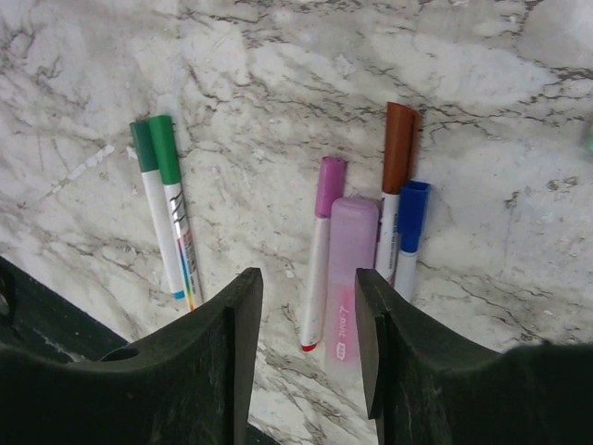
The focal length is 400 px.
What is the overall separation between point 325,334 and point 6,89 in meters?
0.29

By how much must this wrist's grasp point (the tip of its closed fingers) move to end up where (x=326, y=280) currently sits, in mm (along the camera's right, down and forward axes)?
(12, 13, 77)

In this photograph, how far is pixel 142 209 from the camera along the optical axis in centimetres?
28.9

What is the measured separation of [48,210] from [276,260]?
215 millimetres

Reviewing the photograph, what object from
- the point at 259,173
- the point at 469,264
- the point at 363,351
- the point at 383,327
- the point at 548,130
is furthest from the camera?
the point at 259,173

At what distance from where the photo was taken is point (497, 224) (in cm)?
17.9

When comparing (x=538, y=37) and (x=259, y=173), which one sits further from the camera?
(x=259, y=173)

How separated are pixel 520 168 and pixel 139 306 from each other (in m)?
0.29

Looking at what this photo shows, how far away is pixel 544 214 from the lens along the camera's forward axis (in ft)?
0.55

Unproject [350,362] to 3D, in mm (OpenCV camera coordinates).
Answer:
(32, 81, 232)

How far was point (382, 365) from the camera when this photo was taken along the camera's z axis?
0.297 ft

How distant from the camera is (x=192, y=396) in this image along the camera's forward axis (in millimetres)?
72

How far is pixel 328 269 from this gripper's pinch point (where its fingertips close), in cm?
6.8

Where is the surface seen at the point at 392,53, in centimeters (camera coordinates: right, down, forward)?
(4.3, -7.5, 17.5)

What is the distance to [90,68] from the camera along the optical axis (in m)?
0.26

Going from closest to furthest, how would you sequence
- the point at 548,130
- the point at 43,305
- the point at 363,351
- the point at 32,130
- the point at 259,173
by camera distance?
1. the point at 363,351
2. the point at 548,130
3. the point at 259,173
4. the point at 32,130
5. the point at 43,305

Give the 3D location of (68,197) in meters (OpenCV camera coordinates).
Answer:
(-0.176, -0.019, 0.324)

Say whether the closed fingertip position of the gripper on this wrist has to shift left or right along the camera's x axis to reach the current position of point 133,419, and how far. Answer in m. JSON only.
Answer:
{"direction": "left", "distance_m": 0.027}

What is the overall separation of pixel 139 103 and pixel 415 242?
187mm

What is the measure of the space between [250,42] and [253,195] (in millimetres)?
82

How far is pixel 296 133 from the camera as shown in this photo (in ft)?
0.69

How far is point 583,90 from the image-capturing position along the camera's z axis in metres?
0.15

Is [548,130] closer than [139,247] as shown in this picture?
Yes

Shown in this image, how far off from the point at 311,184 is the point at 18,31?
23.2 centimetres

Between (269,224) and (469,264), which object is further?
(269,224)

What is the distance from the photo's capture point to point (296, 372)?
27.4 cm

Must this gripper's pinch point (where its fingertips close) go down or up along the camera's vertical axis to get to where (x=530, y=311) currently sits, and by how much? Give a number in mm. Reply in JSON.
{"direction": "down", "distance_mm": 24}
